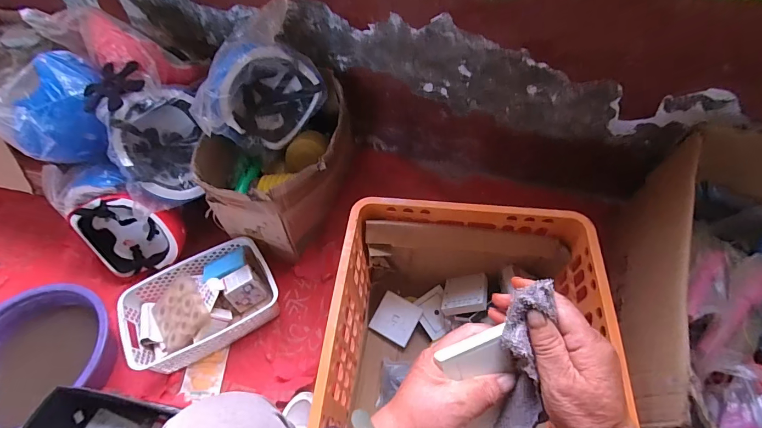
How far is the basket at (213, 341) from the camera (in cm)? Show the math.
Endpoints: (122, 348), (272, 273)
Actual size ≈ 36.0 cm
Apparent size = sqrt((272 - 122)^2 + (348 - 273)^2) = 168 px
Focal length ≈ 380 px
Distance = focal length * actual size / apparent size = 380 * 36.0 / 168 = 81.4 cm
